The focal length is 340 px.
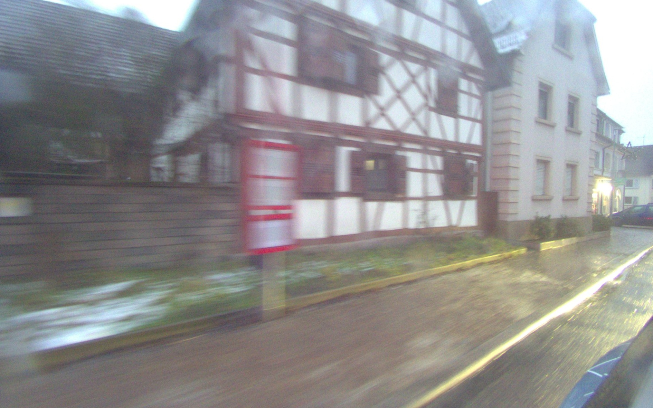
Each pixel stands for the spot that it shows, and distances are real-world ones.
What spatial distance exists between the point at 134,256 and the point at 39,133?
84.5 inches

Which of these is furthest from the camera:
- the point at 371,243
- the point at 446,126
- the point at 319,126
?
the point at 446,126

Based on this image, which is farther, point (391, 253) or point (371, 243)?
point (371, 243)

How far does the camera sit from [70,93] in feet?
15.8

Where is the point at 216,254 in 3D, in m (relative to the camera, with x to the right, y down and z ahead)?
(-1.93, 0.84, 6.02)

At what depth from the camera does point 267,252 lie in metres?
6.22

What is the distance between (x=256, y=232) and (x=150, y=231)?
105 inches

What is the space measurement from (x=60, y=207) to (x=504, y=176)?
11.7 meters

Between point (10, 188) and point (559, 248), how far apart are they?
43.6 ft

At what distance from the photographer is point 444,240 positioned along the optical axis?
8.23 meters

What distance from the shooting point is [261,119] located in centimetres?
632

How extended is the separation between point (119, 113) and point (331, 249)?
14.7 feet

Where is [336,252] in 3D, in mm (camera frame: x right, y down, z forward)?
(200, 903, 6708)

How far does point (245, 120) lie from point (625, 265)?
9.71 meters

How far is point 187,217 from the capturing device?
5.74 meters

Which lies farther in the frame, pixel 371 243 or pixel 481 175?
pixel 481 175

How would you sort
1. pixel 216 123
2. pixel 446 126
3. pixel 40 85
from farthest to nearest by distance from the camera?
pixel 446 126 → pixel 216 123 → pixel 40 85

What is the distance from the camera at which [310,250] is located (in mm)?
6828

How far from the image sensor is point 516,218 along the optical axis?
11.4m

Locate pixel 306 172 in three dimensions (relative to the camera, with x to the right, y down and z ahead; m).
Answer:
(-0.40, -0.60, 6.89)

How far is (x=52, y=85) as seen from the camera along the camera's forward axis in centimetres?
437

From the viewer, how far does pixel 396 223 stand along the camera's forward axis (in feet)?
27.7

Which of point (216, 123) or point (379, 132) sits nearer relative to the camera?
point (216, 123)
